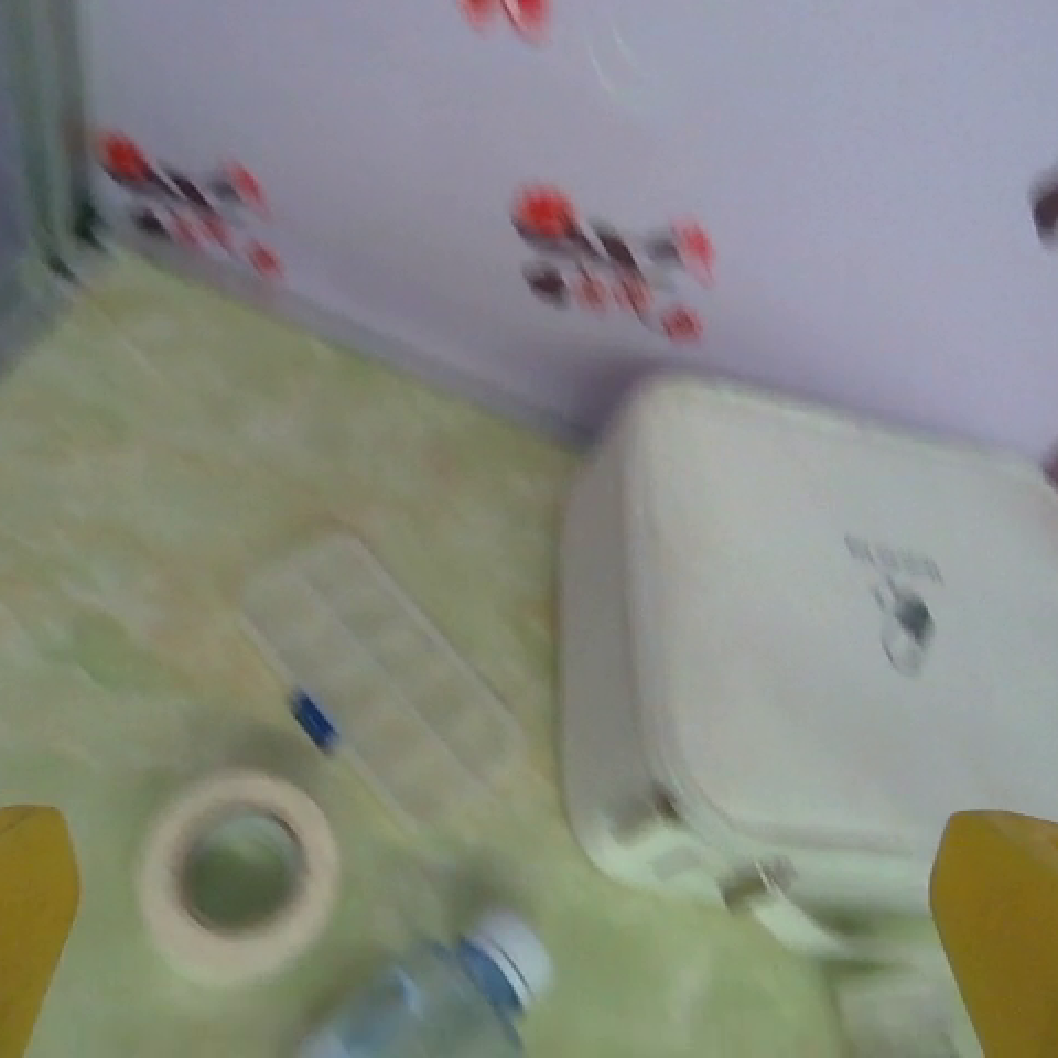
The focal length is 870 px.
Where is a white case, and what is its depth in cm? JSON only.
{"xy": [840, 633], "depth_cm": 35.7}
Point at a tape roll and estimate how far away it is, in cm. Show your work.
Position in the image: (239, 869)
Endpoints: (177, 801), (298, 952)
Span in the image = sqrt((298 - 177)^2 + (952 - 801)^2) = 193 px
True span ≈ 6.6 cm
Depth = focal length * true span / span in the image = 870 * 6.6 / 193 = 29.8 cm
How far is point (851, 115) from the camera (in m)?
0.363
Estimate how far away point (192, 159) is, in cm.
47.1
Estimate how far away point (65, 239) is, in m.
0.495
